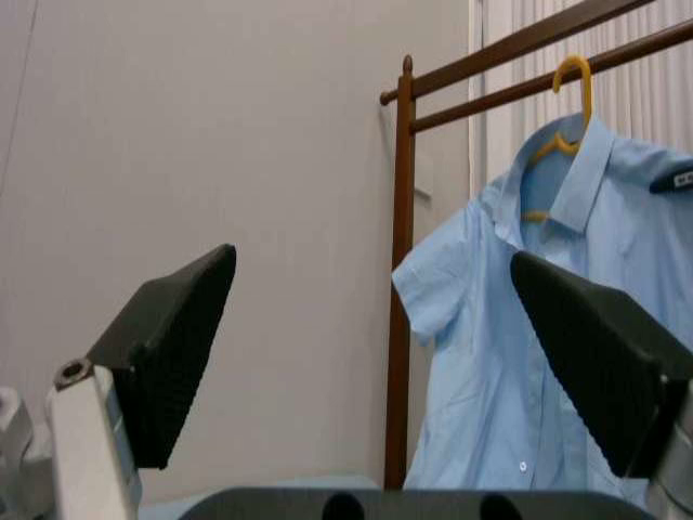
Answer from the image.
Which of these is closer to the viewer: the point at (69, 105) or the point at (309, 182)? the point at (69, 105)
Which of these is closer to the viewer: the point at (34, 270) or the point at (229, 429)? the point at (34, 270)
Which of these is closer to the viewer: the point at (47, 25) or the point at (193, 26)? the point at (47, 25)
What is the depth value of the point at (340, 437)? about 70.5 centimetres
